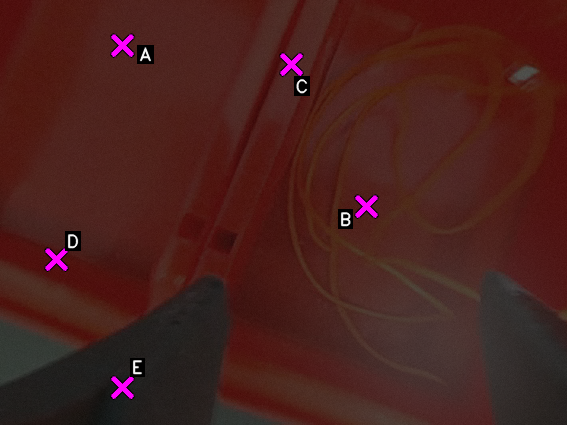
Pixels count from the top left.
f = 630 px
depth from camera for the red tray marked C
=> 188 mm
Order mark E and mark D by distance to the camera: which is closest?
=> mark E
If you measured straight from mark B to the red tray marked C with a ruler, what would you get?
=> 89 mm
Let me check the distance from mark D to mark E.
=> 168 mm
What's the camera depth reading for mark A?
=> 265 mm
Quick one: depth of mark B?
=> 260 mm
